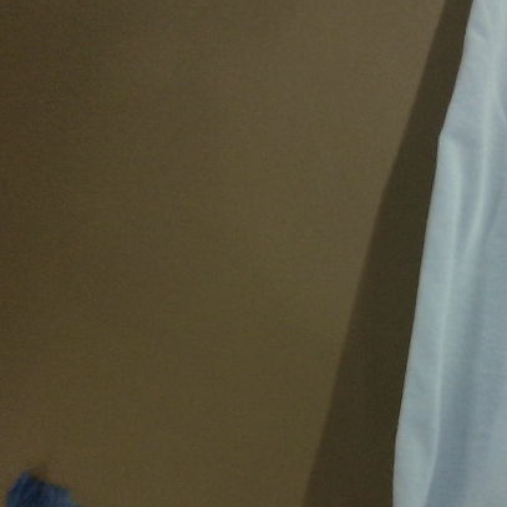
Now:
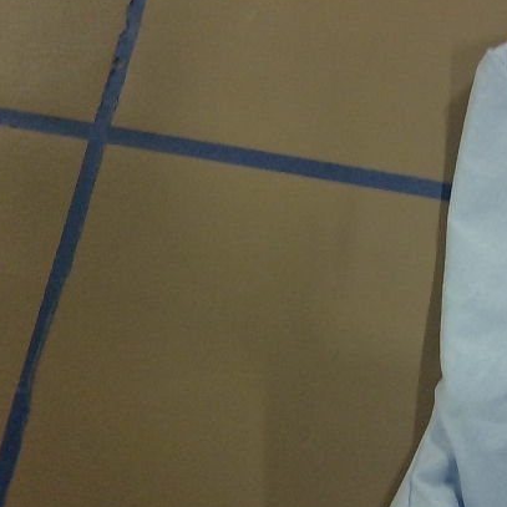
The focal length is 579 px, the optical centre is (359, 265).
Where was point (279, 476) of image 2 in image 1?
out of view
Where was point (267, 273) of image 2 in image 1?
out of view
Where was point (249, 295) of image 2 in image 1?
out of view
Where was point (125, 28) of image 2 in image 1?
out of view
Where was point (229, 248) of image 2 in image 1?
out of view
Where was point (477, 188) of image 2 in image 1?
out of view
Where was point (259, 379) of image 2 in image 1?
out of view
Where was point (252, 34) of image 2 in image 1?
out of view
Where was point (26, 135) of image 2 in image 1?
out of view
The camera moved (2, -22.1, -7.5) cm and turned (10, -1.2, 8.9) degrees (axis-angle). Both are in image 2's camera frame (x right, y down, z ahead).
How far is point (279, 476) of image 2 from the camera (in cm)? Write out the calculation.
Match in image 1: out of view, so can't triangulate
Depth ≈ 27.6 cm
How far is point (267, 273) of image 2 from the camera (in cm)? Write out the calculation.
Match in image 1: out of view, so can't triangulate
Depth ≈ 29.6 cm
